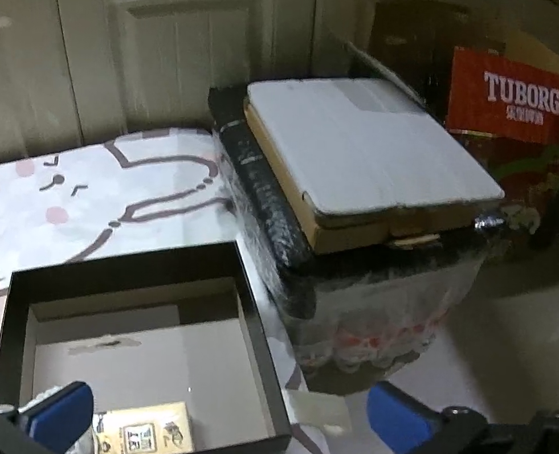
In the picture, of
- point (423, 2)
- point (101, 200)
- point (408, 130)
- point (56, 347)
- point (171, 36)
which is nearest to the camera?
point (56, 347)

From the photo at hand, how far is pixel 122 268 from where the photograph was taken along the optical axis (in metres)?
0.339

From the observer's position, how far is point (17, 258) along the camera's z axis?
1.317ft

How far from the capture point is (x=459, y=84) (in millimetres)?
469

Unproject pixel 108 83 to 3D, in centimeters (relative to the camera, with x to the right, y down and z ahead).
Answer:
(-23.1, -20.7, 53.9)

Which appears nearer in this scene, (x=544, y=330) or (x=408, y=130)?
(x=408, y=130)

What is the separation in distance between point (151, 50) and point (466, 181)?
0.428 m

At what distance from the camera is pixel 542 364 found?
0.552 meters

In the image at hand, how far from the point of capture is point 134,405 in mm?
298

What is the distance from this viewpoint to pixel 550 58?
0.546m

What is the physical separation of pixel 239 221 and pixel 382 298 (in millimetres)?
171

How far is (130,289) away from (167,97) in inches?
13.15

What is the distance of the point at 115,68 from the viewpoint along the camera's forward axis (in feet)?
1.735

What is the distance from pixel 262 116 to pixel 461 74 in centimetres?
25.7

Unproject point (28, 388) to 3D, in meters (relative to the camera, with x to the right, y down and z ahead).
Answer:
(-0.205, 0.129, 0.287)

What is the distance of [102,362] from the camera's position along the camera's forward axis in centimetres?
32.3

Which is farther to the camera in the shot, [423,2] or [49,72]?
[423,2]
